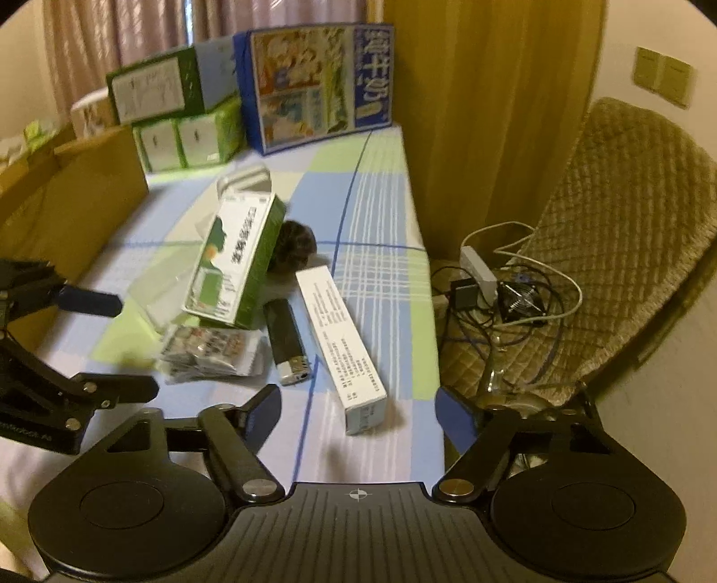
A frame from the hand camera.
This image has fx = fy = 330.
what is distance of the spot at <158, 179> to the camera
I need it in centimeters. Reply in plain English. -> From where the picture was taken, the spot at <158, 179> is about 48.9 cm away.
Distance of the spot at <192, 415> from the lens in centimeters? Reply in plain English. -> The range from the camera to the spot at <192, 415> is 21.7 cm.
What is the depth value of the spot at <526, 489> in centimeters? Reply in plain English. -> Looking through the camera, the spot at <526, 489> is about 5.2 cm away.
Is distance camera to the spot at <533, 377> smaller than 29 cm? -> no
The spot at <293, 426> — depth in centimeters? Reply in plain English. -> The z-distance from the camera to the spot at <293, 426> is 21.6 cm.
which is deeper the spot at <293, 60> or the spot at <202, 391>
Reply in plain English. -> Comparing how far the spot at <293, 60> and the spot at <202, 391> are from the camera, the farther is the spot at <293, 60>.
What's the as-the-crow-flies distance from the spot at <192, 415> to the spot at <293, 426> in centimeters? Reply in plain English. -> The estimated distance from the spot at <293, 426> to the spot at <192, 415> is 7.8 cm.
